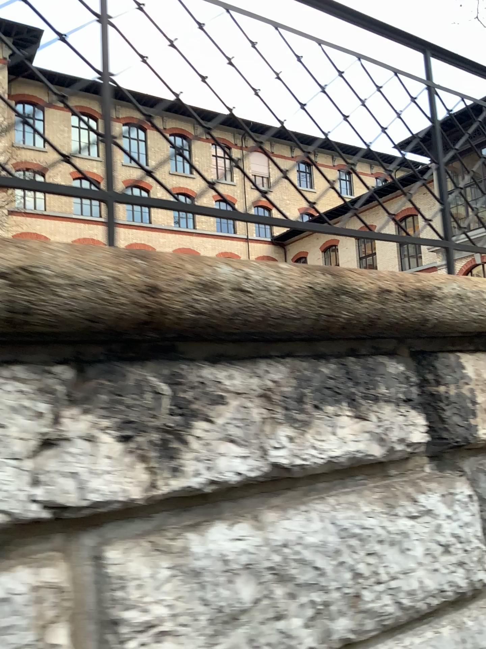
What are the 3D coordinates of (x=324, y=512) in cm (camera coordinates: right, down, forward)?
(22, 53, 147)

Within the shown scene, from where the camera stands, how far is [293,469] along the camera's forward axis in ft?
4.74

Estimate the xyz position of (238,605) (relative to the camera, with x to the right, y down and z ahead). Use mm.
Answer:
(-9, 678, 1269)

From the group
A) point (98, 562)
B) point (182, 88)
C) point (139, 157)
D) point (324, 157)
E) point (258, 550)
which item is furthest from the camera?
point (324, 157)

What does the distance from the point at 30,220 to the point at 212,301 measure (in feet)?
1.49

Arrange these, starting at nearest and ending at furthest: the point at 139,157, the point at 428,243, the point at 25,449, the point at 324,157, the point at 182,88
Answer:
the point at 25,449 → the point at 139,157 → the point at 182,88 → the point at 324,157 → the point at 428,243

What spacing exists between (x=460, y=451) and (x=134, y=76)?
5.14ft

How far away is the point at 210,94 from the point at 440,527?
1480mm

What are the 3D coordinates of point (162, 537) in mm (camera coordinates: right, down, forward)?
(-184, 506, 1242)

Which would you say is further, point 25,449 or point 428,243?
point 428,243

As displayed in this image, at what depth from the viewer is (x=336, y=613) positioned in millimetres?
1419

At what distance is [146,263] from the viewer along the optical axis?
1190 mm

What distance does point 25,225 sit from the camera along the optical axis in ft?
4.00

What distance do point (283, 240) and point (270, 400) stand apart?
0.50 meters

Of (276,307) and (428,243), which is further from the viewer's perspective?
(428,243)

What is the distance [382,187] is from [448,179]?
37 centimetres

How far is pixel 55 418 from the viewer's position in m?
1.13

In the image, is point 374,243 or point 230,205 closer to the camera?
point 230,205

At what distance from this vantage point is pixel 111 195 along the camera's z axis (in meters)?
1.37

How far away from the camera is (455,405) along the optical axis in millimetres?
1840

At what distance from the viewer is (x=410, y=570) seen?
5.12 ft

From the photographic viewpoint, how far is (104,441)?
1.17 meters

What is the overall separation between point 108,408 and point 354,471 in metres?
0.83
